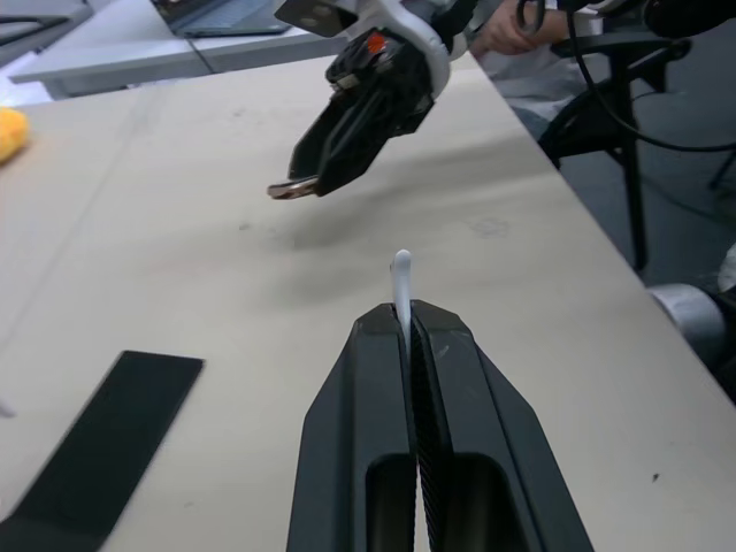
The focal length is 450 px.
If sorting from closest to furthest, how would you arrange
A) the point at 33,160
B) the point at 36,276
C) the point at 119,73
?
the point at 36,276 < the point at 33,160 < the point at 119,73

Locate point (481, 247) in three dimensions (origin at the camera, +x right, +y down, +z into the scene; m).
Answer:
(0.077, -0.019, 0.303)

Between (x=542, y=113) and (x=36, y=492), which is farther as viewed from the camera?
(x=542, y=113)

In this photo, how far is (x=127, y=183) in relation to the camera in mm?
440

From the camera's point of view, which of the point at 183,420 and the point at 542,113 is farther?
the point at 542,113

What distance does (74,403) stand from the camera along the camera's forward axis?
25.2 cm

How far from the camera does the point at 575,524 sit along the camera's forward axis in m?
0.056

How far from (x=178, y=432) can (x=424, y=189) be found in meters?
0.245

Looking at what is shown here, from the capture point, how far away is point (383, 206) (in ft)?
1.155

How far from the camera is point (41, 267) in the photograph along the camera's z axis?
35.4 cm

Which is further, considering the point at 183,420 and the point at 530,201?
the point at 530,201

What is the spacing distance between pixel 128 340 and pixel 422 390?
26.3cm

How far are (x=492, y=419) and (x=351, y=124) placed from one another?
8.62 inches

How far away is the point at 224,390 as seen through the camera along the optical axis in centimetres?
24.6

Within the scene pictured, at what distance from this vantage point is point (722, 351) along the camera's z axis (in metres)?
0.359

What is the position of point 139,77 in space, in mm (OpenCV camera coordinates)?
(-450, -395, 891)

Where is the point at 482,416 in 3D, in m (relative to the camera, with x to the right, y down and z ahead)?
(0.017, 0.020, 0.064)

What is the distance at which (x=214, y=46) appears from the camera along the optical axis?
2.696 ft

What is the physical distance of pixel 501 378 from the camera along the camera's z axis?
71 millimetres

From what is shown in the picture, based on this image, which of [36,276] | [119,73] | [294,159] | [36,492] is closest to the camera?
[36,492]

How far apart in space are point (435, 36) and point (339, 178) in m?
0.101

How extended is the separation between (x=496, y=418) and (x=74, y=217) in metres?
0.448

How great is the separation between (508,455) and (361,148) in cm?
22.4
